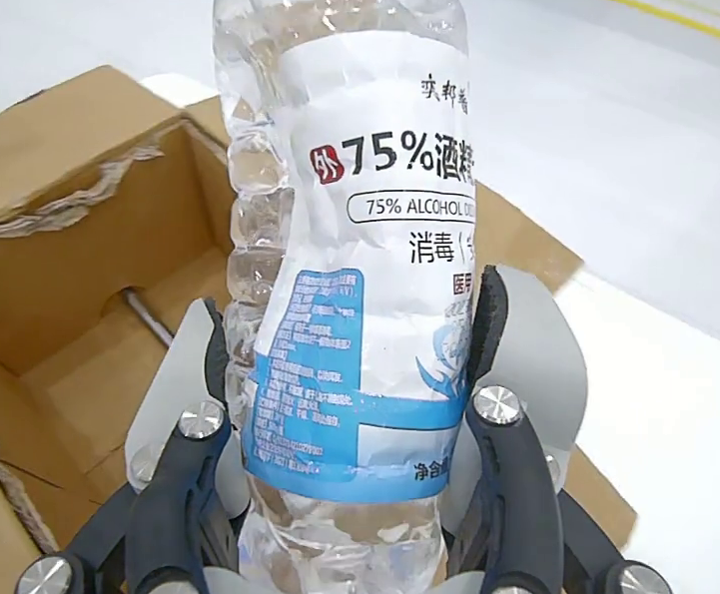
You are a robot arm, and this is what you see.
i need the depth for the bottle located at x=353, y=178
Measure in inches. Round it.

4 in.

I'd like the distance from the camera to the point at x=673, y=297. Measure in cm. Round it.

128 cm.

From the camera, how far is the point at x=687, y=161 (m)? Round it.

1.59 m.

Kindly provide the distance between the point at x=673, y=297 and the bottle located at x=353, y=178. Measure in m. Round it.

1.45 m.

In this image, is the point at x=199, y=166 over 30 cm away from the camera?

Yes.

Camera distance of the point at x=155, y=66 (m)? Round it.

1.77 m.

